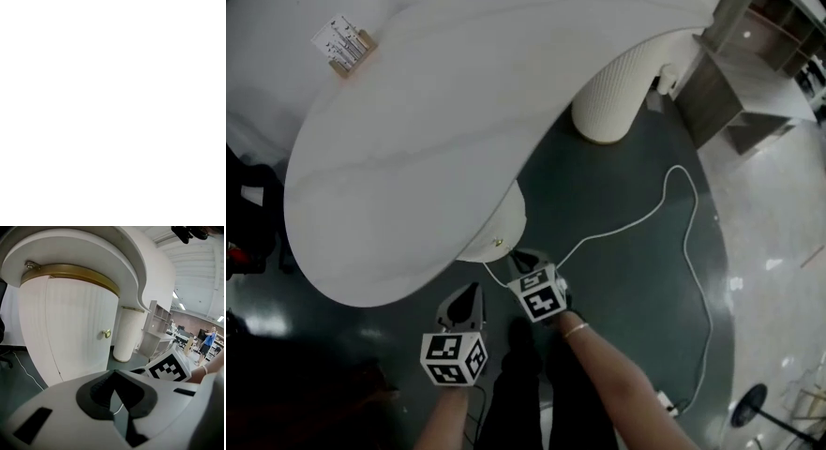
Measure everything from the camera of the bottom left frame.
need distance point (83, 335) to the knob at (106, 333)
Answer in a sentence. The 3D distance between point (83, 335) and the knob at (106, 333) comes to 2.4 in.
Compute the depth of the knob at (106, 333) in camera coordinates. Answer in a sentence. The distance from the camera to the knob at (106, 333) is 6.9 in.
Please tell me the depth of point (83, 335) as seen from the camera. Answer in a sentence. The picture puts point (83, 335) at a depth of 5.6 in.
